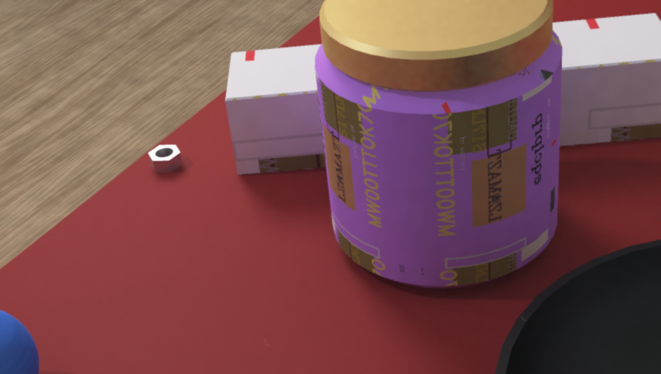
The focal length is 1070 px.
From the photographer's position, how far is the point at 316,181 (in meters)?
0.464

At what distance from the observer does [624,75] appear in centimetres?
44.9

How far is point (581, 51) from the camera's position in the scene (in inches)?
18.02

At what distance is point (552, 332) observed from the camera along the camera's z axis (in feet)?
1.096

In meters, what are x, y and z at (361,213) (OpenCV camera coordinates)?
(0.011, 0.009, 0.386)

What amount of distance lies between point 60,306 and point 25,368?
64mm

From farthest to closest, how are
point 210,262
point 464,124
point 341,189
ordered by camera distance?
1. point 210,262
2. point 341,189
3. point 464,124

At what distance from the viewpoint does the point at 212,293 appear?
40.7 cm

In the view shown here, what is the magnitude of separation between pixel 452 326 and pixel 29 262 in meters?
0.175

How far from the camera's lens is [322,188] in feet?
1.505

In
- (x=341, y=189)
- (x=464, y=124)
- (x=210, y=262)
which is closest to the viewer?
(x=464, y=124)

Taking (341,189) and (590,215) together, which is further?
(590,215)

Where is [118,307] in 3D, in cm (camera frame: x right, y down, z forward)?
(-8.0, 4.6, 40.5)

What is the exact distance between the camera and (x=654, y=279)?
35.1 cm

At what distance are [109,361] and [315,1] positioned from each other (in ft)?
8.229

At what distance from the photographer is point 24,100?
8.251ft

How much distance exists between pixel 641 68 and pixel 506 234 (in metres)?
0.116

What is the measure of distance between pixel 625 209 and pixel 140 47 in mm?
2368

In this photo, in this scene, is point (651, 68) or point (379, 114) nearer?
point (379, 114)

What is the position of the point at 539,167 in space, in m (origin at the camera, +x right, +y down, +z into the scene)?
(0.073, -0.007, 0.376)

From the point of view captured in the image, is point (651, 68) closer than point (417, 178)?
No

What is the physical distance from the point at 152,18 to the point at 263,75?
2.441 metres

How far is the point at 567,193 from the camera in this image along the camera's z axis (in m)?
0.439
